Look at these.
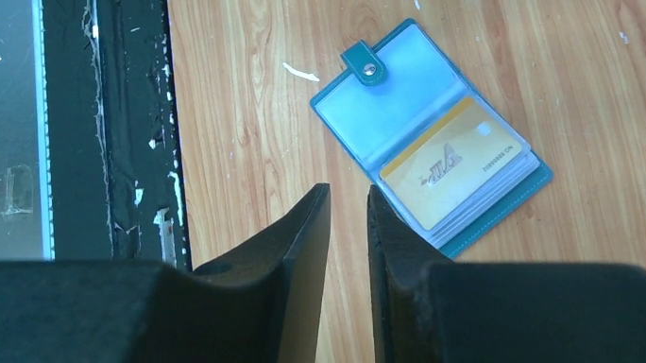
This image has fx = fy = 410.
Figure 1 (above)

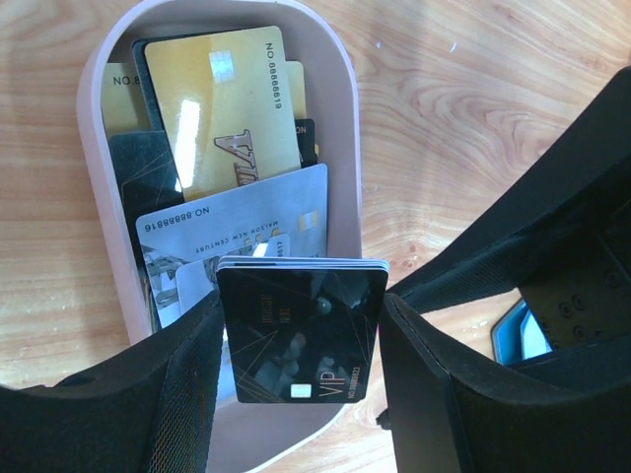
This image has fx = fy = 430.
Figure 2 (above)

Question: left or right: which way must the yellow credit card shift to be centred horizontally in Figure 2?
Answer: Right.

